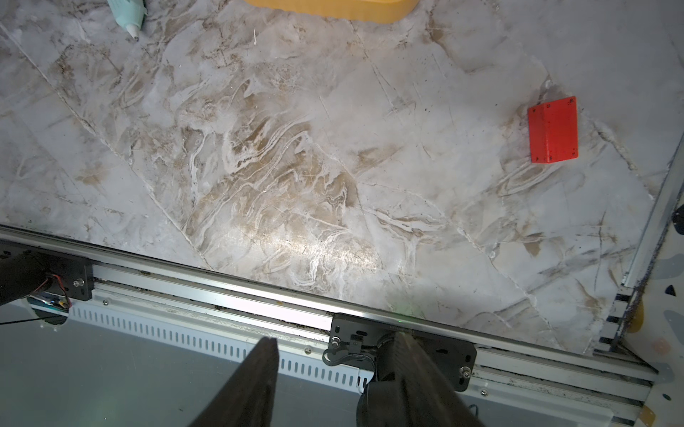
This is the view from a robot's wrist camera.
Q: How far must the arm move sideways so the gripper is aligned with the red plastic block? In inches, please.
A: right: 8.7 inches
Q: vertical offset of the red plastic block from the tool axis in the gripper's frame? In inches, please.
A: up: 1.9 inches
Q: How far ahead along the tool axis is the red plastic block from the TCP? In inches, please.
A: around 7.6 inches
